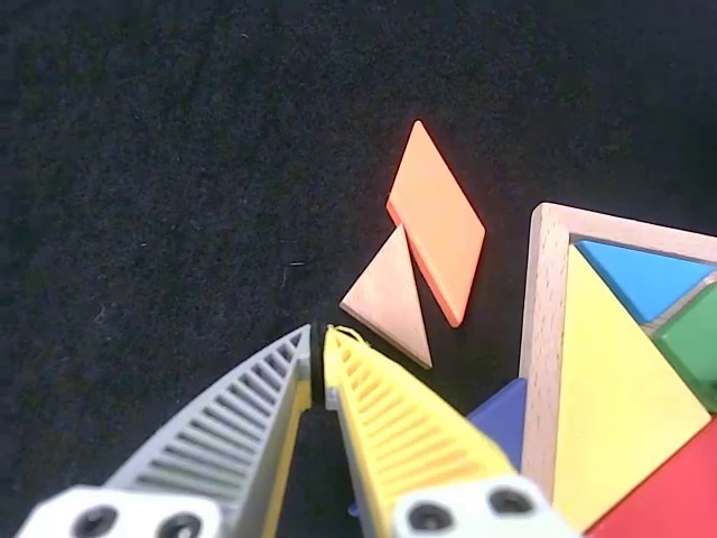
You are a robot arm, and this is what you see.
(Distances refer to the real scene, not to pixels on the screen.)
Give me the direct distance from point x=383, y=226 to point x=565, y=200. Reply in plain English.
A string stretched from point x=383, y=226 to point x=565, y=200 would measure 6.8 cm.
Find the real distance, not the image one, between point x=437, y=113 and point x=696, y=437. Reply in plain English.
The Euclidean distance from point x=437, y=113 to point x=696, y=437 measures 13.7 cm.
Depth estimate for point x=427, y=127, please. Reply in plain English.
The range from the camera to point x=427, y=127 is 19.2 cm.
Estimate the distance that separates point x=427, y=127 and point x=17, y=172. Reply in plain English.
The real-world distance between point x=427, y=127 and point x=17, y=172 is approximately 14.5 cm.
